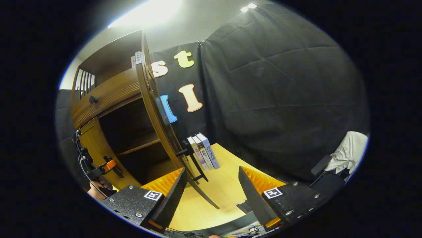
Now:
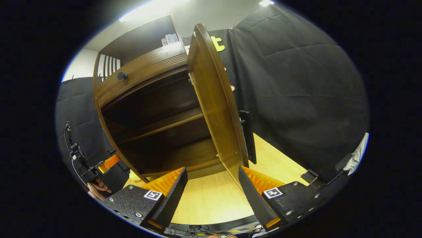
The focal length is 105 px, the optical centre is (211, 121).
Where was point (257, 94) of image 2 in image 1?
[224, 109]
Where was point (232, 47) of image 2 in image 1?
[201, 62]
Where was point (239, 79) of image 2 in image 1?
[207, 95]
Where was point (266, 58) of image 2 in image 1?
[232, 73]
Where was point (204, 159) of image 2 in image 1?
hidden
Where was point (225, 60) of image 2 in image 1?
[193, 77]
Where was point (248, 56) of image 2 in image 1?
[215, 72]
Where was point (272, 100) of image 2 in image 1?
[238, 115]
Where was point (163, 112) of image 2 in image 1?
[134, 132]
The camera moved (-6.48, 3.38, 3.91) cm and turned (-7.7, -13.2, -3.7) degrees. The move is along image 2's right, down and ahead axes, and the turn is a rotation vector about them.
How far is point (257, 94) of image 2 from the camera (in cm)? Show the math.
Match in image 1: (224, 109)
Lens distortion: too large to triangulate
Estimated depth ~ 81.5 cm
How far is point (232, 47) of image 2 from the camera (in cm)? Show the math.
Match in image 1: (201, 62)
Lens distortion: too large to triangulate
Estimated depth ~ 89.0 cm
